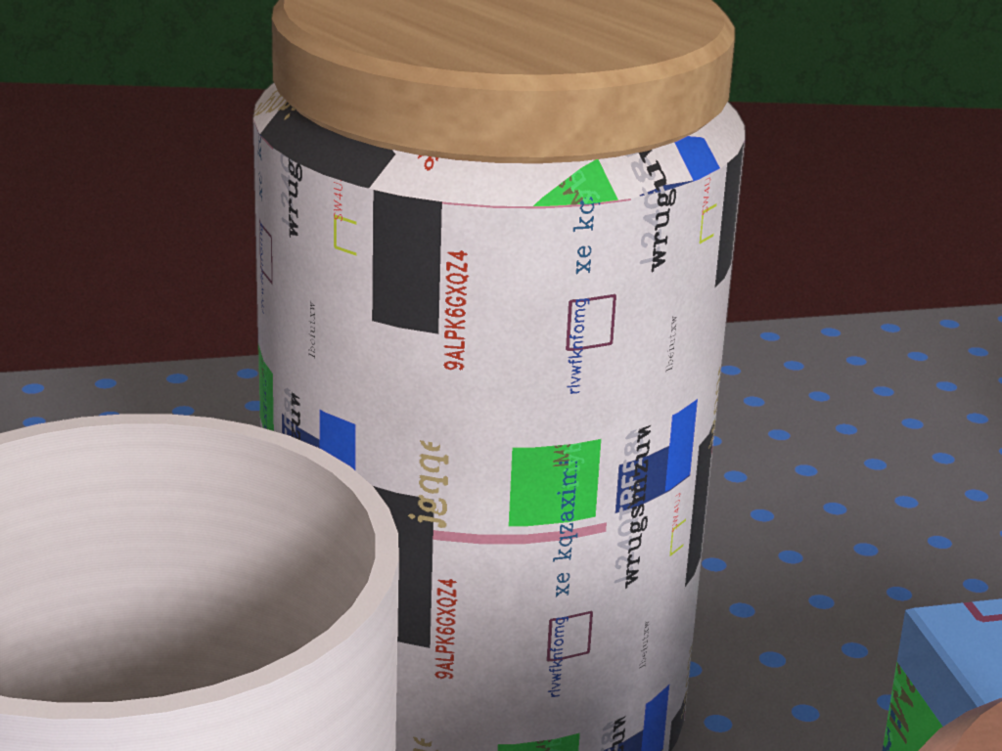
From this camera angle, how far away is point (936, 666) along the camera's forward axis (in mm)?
267

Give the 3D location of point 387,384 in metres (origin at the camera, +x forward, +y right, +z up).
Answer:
(0.317, -0.019, -0.002)

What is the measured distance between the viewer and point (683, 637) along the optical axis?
36.6 cm

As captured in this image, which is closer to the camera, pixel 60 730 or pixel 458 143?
pixel 60 730

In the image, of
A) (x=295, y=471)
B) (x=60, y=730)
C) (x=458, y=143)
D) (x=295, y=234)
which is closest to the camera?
(x=60, y=730)

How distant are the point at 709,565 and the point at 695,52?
17.5cm

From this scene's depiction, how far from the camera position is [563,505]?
1.068 feet

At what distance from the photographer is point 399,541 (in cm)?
32.9

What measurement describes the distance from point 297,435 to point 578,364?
0.056m

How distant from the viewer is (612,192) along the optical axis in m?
0.302

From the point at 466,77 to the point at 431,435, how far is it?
0.062 metres

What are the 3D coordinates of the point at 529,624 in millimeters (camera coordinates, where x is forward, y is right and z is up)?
(335, 5, -45)

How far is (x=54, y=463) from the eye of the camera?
267 millimetres

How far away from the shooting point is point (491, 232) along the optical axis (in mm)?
300

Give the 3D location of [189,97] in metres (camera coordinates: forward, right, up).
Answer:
(2.828, -0.471, 0.421)

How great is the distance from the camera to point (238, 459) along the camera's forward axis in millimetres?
269

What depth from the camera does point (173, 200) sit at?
2455 millimetres

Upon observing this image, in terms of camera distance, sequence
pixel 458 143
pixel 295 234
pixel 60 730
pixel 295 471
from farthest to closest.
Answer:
pixel 295 234 > pixel 458 143 > pixel 295 471 > pixel 60 730

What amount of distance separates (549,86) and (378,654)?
0.338 feet

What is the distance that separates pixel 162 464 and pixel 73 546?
0.060 ft

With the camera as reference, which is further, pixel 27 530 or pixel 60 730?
pixel 27 530

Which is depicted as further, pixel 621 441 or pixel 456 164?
pixel 621 441

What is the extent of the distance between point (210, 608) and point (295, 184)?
2.94 inches
